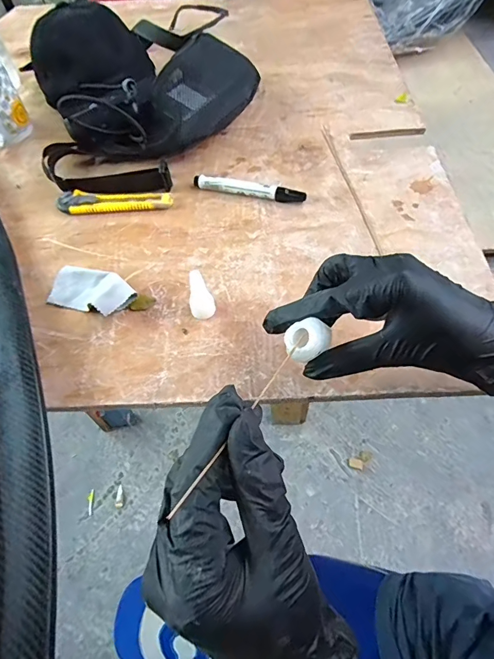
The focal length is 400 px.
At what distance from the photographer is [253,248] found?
17.80 inches

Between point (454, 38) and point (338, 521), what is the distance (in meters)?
2.57

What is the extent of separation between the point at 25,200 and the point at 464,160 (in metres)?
1.68

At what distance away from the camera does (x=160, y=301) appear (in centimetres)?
41.7

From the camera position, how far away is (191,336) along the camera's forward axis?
1.285ft

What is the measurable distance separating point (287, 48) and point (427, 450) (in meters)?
0.98

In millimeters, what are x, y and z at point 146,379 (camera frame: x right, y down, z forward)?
(-94, 46, 368)

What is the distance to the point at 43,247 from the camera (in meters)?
0.47

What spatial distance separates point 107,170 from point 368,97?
0.41 meters

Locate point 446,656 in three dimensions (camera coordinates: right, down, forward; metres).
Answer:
(0.186, 0.305, 0.369)

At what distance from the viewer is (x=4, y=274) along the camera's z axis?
0.41 meters

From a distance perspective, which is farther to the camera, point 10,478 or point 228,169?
point 228,169

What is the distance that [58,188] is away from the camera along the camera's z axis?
0.53m

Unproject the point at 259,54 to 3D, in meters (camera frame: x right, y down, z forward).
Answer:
(0.022, -0.501, 0.723)

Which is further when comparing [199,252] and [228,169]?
[228,169]

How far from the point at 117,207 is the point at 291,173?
0.751 ft

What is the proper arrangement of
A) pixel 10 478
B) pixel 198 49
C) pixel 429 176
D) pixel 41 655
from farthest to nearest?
pixel 198 49
pixel 429 176
pixel 10 478
pixel 41 655

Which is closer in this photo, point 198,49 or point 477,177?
point 198,49

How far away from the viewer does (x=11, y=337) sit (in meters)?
0.36

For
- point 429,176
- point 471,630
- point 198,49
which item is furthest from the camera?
point 198,49

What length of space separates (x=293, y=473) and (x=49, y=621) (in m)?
0.86

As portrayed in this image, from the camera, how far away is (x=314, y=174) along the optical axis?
520mm

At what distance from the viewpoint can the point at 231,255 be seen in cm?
44.9
